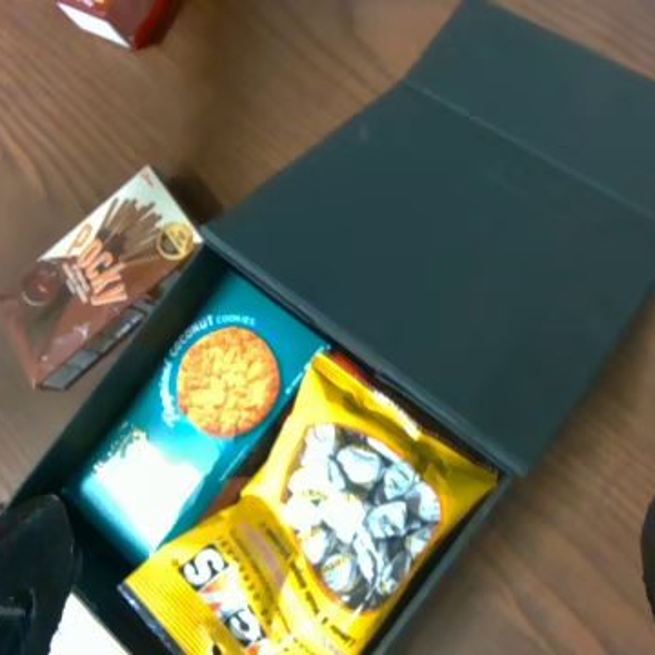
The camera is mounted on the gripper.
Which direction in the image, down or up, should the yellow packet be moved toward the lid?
up
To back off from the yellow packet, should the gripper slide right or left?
right
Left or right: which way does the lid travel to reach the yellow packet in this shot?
left
